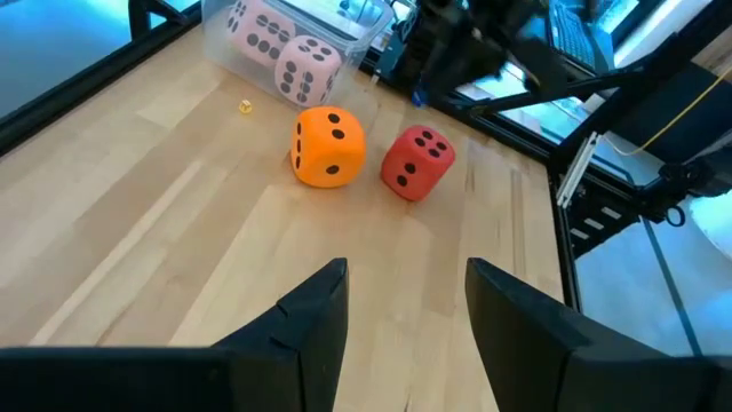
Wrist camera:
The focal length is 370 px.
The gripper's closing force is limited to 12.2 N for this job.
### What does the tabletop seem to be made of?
Light-coloured wood

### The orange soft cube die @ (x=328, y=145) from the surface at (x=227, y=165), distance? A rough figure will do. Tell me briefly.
About 131 millimeters apart.

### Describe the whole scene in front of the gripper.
Two black gripper fingers reach over a light tabletop holding several dice, including a large orange one, a red one and a tiny yellowish one. A clear plastic container with pale pink dice sits near the far edge. Black metal framing and some equipment are visible around the table.

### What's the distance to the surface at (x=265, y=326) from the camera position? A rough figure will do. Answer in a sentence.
That's 66 millimeters.

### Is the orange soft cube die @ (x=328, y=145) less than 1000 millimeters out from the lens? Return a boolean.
True

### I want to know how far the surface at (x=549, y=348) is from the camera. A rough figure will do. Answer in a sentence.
Its depth is about 64 millimeters.

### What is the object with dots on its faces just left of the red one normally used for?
Rolling numbers in games

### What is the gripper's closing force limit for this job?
12.2 N

